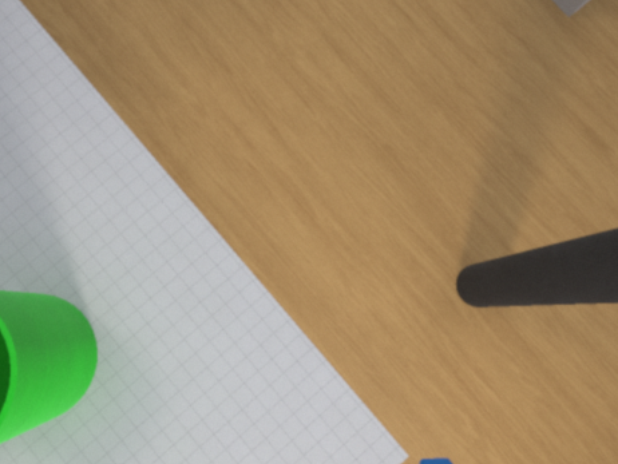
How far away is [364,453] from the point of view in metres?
0.289

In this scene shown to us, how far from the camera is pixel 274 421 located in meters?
0.289

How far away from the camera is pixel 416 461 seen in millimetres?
887

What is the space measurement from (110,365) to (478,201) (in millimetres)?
870

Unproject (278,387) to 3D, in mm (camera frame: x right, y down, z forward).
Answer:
(-20, 102, 293)

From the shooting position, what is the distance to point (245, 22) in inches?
40.44

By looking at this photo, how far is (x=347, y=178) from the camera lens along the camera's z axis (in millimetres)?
980

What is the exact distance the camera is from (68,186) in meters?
0.306

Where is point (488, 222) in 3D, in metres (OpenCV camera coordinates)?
(0.375, -0.018, 0.986)

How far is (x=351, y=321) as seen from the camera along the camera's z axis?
3.040 feet

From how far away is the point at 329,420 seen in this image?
0.291 metres

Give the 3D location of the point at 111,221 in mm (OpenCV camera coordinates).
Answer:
(-135, -7, 304)

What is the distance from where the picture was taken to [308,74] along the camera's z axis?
3.333 ft
